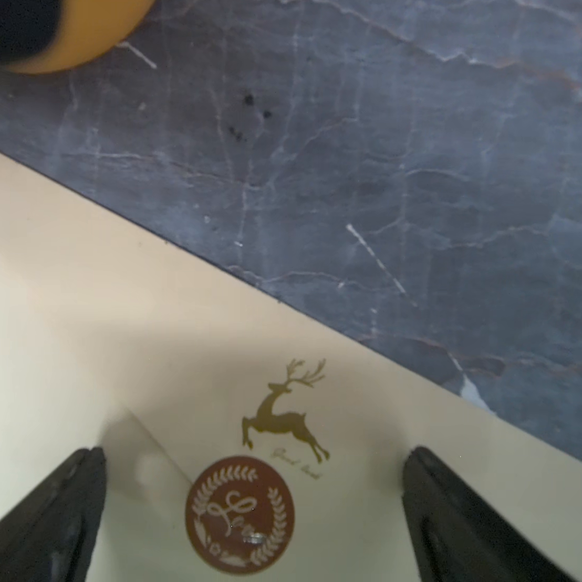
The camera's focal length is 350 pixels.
The beige envelope at (68, 335) sits on which side of the fingers, left or right?
left
Along the approach axis only, how far from the fingertips to the beige envelope at (68, 335)? Roughly is fine.
2 cm
Say the move that gets the fingers lined up with the brown round seal at (239, 506). Roughly is fine.
left by 0 cm; down by 1 cm
Teleop question: on the wrist feed, do I drive up or down to aim at the beige envelope at (68, 335)?
up
